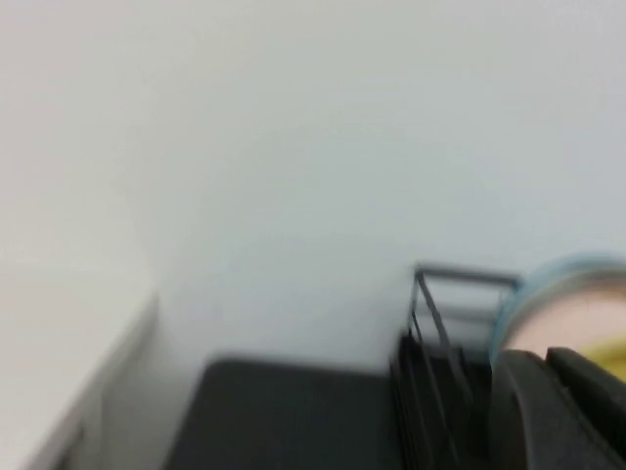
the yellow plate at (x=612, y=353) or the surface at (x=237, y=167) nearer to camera yellow plate at (x=612, y=353)
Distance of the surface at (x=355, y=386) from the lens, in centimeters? 69.3
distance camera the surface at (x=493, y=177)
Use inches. 25.3
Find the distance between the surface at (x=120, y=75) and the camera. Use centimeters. 61.1
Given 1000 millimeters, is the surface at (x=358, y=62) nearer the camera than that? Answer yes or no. yes
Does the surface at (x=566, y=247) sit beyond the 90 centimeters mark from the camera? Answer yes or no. no
